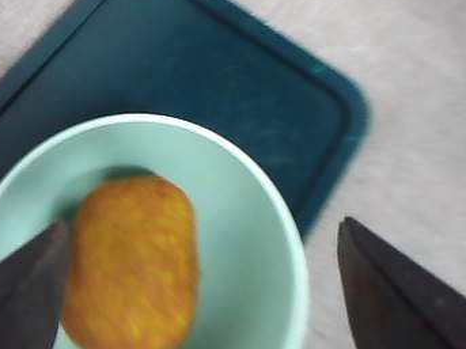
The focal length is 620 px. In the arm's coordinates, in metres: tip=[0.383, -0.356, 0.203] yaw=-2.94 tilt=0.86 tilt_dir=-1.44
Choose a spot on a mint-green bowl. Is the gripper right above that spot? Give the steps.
Mint-green bowl: at (276, 213)
Going straight down, the gripper lands at: (181, 327)
Error right in the picture ≈ 0.036 m
Error up in the picture ≈ 0.040 m
Picture right, in the arm's axes = (cos(yaw), sin(yaw)) = (cos(-2.94), sin(-2.94)) = (-0.980, -0.200)
Picture up, in the arm's axes = (-sin(yaw), cos(yaw)) = (0.200, -0.980)
Move = error right · picture right + error up · picture up = 0.036 · (-0.980, -0.200) + 0.040 · (0.200, -0.980) = (-0.027, -0.046) m
Target = tip + move = (0.383, -0.356) + (-0.027, -0.046) = (0.356, -0.402) m
Length of the move = √((-0.027)² + (-0.046)²) = 0.053 m
Lined up (within 0.02 m)? 0.053 ≥ 0.02, so no
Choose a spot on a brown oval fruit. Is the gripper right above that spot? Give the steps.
Brown oval fruit: at (131, 268)
Going straight down, the gripper lands at: (181, 327)
Error right in the picture ≈ -0.020 m
Error up in the picture ≈ 0.018 m
Picture right, in the arm's axes = (cos(yaw), sin(yaw)) = (cos(-2.94), sin(-2.94)) = (-0.980, -0.200)
Picture up, in the arm's axes = (-sin(yaw), cos(yaw)) = (0.200, -0.980)
Move = error right · picture right + error up · picture up = -0.020 · (-0.980, -0.200) + 0.018 · (0.200, -0.980) = (0.023, -0.014) m
Target = tip + move = (0.383, -0.356) + (0.023, -0.014) = (0.406, -0.370) m
Length of the move = √(0.023² + (-0.014)²) = 0.027 m
Lined up (within 0.02 m)? 0.027 ≥ 0.02, so no
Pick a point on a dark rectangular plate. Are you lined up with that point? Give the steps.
Dark rectangular plate: at (170, 49)
Going straight down, the gripper lands at: (181, 327)
Error right in the picture ≈ -0.007 m
Error up in the picture ≈ 0.140 m
Picture right, in the arm's axes = (cos(yaw), sin(yaw)) = (cos(-2.94), sin(-2.94)) = (-0.980, -0.200)
Picture up, in the arm's axes = (-sin(yaw), cos(yaw)) = (0.200, -0.980)
Move = error right · picture right + error up · picture up = -0.007 · (-0.980, -0.200) + 0.140 · (0.200, -0.980) = (0.035, -0.136) m
Target = tip + move = (0.383, -0.356) + (0.035, -0.136) = (0.418, -0.492) m
Length of the move = √(0.035² + (-0.136)²) = 0.140 m
Lined up (within 0.02 m)? 0.140 ≥ 0.02, so no
